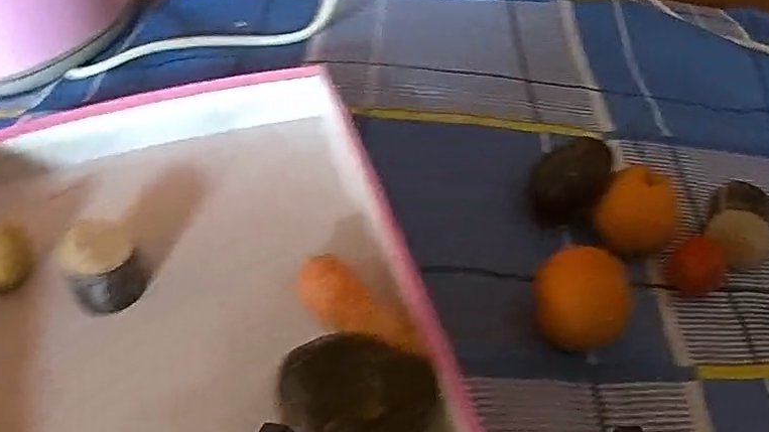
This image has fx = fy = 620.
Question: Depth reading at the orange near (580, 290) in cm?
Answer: 21.4 cm

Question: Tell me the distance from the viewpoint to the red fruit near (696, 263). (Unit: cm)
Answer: 24.9 cm

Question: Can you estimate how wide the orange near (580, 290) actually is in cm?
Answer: 3.5 cm

